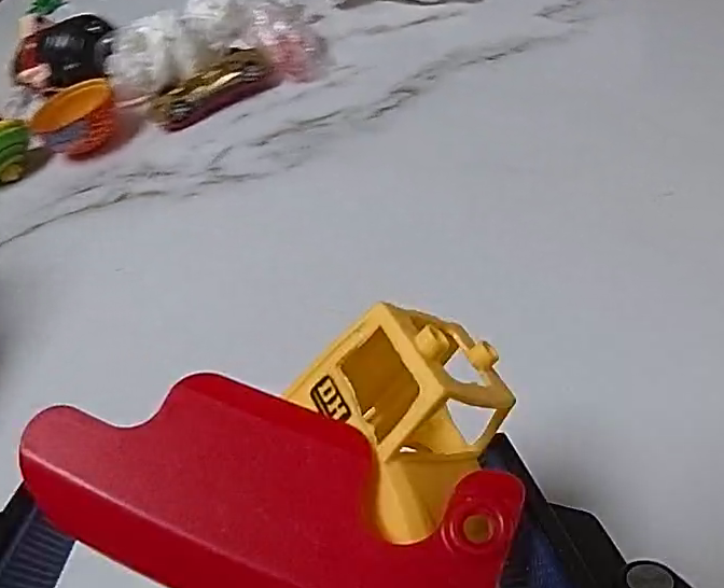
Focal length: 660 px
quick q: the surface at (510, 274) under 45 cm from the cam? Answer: Yes
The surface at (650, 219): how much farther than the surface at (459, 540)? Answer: 13.2 cm
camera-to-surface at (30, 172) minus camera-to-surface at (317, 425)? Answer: 23.6 cm
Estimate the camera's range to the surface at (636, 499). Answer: 15.2 cm
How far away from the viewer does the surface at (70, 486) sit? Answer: 8.1 cm
